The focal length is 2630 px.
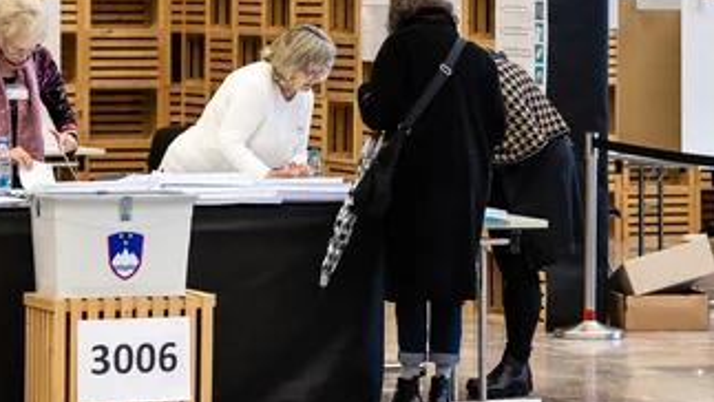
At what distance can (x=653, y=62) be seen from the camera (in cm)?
1195

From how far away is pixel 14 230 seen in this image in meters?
7.76

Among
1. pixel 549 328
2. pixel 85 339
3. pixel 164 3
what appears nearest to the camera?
pixel 85 339

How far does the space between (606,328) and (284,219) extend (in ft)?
9.01

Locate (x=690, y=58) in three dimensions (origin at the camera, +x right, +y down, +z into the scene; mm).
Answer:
(1495, -638, 11739)

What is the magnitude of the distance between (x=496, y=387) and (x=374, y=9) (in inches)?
141

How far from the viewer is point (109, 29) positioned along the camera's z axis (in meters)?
14.3

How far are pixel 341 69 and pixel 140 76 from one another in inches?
92.1

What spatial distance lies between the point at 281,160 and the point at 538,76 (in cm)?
204

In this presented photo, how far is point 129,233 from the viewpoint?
7539mm

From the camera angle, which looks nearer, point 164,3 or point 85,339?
point 85,339

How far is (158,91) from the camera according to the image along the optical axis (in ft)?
47.5

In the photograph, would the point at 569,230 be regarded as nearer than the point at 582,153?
Yes

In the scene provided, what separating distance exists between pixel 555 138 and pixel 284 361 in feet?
4.13

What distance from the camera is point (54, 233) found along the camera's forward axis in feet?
24.5

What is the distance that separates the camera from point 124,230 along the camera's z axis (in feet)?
24.7

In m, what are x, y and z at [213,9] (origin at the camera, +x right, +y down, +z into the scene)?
(-0.76, -1.01, 13.91)

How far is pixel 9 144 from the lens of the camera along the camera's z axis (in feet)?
28.2

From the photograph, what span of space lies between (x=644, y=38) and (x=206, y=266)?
4457 mm

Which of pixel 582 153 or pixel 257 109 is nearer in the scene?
pixel 257 109

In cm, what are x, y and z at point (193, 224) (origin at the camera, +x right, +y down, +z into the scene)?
(-50, 7, 797)

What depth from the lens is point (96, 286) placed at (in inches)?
296

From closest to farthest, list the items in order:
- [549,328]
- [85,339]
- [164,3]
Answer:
[85,339], [549,328], [164,3]
